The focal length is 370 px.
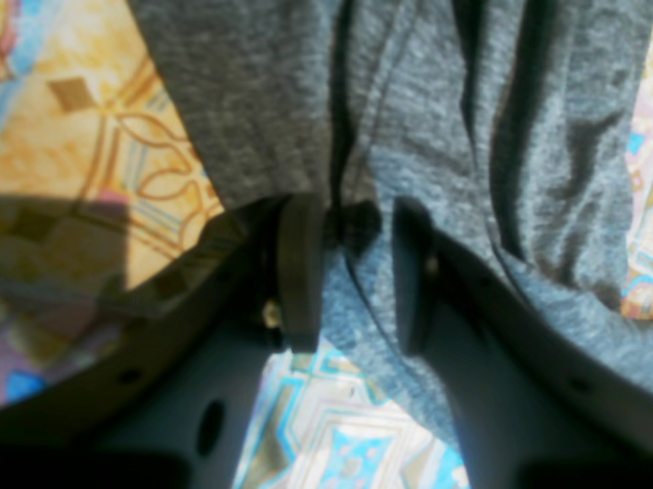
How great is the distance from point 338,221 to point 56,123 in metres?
0.077

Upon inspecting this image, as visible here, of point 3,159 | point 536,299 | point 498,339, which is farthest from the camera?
point 536,299

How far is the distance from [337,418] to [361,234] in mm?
75

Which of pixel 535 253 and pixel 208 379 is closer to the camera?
pixel 208 379

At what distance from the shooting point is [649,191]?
0.213m

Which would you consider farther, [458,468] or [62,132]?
[458,468]

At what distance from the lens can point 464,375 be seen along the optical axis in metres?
0.076

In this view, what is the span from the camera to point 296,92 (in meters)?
0.116

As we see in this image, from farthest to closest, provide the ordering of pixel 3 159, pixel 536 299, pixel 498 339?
1. pixel 536 299
2. pixel 3 159
3. pixel 498 339

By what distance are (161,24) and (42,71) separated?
31 millimetres

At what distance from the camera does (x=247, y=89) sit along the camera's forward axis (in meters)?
0.113

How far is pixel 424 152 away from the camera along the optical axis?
0.395ft

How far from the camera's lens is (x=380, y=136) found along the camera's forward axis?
11.5 centimetres

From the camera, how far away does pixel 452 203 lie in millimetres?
126

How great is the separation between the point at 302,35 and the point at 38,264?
3.81 inches

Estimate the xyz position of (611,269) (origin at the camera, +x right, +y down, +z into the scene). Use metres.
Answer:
(0.135, 0.012, 0.167)

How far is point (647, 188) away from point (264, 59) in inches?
9.26

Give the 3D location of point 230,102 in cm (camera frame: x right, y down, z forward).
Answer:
(-2.8, -4.2, 11.2)

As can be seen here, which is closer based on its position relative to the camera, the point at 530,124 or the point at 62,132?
the point at 62,132

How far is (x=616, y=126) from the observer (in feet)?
0.497

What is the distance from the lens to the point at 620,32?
149mm

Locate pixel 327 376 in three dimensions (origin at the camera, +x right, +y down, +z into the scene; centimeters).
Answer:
(0.1, 4.9, 14.0)

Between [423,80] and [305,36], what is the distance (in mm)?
39
